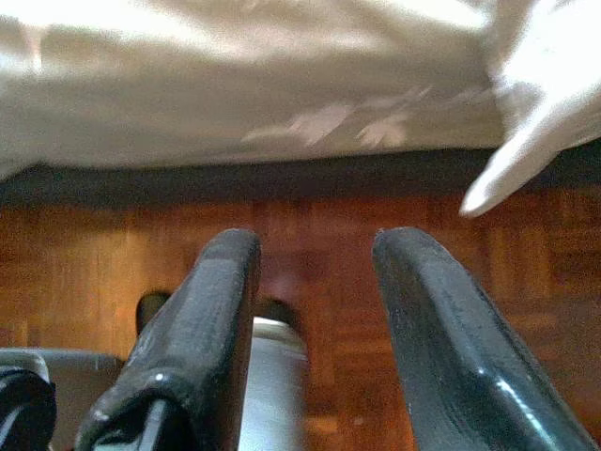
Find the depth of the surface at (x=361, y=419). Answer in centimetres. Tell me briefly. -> Looks like 65.1 cm.
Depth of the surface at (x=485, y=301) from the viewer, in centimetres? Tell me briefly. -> Looks like 6.4 cm.
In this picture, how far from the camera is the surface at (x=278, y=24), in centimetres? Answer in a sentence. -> I'd estimate 20.7 cm.
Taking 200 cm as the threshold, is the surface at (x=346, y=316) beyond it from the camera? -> No.
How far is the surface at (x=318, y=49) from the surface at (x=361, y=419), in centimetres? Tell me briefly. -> 62.5 cm or so.
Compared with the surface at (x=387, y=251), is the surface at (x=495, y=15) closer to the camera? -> No.
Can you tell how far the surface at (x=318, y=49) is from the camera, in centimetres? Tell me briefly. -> 21.9 cm, roughly.
